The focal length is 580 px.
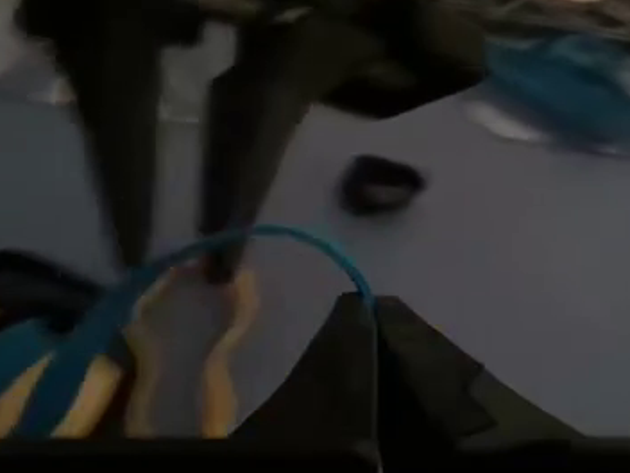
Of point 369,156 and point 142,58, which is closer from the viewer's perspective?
point 142,58

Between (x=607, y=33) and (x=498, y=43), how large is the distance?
171 mm

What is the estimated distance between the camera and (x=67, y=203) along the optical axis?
0.28 meters

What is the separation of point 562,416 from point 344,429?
0.26m

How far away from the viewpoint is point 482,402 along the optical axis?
6.6 centimetres

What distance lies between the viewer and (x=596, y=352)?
318 mm

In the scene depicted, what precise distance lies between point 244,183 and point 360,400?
100mm

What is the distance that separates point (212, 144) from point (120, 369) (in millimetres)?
99

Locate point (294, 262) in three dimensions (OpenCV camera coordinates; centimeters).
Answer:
(-1.0, 1.3, 29.7)

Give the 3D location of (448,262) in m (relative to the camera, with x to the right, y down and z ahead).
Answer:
(0.075, 0.014, 0.329)

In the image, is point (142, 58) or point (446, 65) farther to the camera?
point (446, 65)

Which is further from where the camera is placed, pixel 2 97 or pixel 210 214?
pixel 2 97

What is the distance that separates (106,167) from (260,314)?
142 millimetres

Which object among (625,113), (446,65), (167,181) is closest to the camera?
(446,65)

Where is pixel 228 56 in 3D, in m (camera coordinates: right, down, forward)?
(-0.059, -0.123, 0.394)

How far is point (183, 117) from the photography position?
34.2 cm

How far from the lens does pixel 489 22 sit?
52.7 cm

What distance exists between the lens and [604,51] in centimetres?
56.2

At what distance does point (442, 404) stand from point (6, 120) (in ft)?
1.00

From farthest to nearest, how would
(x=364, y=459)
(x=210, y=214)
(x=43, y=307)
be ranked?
(x=43, y=307)
(x=210, y=214)
(x=364, y=459)

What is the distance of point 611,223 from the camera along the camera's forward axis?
1.314 feet

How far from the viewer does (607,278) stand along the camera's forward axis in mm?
362

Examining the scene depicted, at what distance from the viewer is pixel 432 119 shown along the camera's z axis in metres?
0.42
